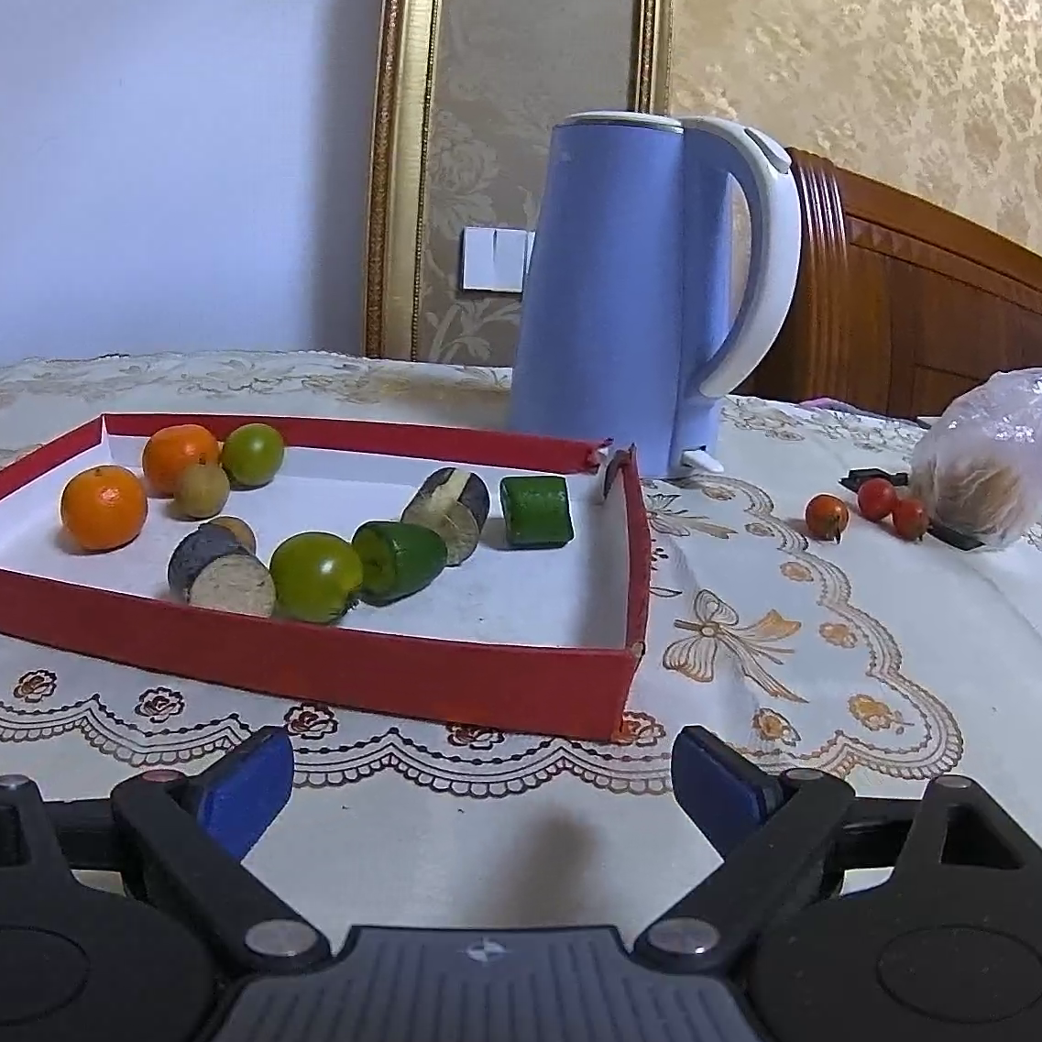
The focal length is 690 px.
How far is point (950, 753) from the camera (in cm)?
20.5
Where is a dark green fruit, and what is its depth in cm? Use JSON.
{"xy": [401, 554], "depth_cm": 26.2}
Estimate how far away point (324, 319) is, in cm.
96.5
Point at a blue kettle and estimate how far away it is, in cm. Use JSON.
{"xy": [630, 352], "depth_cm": 38.9}
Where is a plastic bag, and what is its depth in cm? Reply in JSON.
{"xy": [987, 464], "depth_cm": 32.9}
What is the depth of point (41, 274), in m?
0.84
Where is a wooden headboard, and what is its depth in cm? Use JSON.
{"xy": [915, 302], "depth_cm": 95.0}
